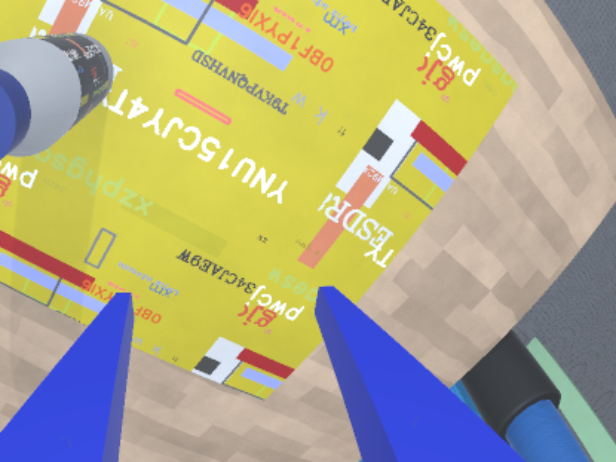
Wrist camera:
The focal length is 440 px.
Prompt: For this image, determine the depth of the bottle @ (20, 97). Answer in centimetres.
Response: 10 cm

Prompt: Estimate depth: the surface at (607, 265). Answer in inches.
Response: 67 in

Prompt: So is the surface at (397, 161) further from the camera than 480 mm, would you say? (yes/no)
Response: No

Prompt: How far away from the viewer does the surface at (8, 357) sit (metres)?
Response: 0.27 m

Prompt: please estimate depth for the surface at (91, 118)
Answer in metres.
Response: 0.21 m

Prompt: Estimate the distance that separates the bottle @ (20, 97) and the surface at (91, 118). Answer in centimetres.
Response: 12 cm

